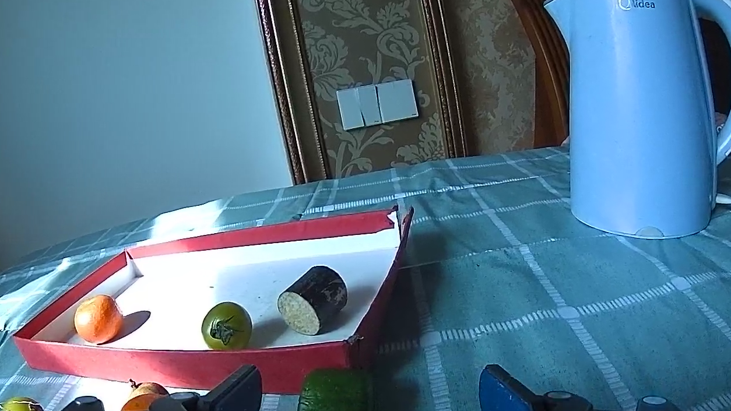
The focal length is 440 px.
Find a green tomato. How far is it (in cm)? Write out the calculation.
Position in the image: (224, 327)
Edge pixels: (201, 325), (252, 325)
Span in pixels = 252 - 201 = 51 px
Physical span ≈ 3.2 cm
Distance from the camera = focal length · physical span / span in pixels = 440 · 3.2 / 51 = 27.6 cm
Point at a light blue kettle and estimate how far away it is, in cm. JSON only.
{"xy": [645, 146], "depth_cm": 29.6}
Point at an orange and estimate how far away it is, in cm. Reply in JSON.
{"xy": [98, 320], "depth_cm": 29.8}
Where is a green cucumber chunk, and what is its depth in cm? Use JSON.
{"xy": [334, 401], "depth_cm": 18.2}
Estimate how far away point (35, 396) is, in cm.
25.3
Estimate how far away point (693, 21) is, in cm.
25.2
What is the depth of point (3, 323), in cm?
40.3
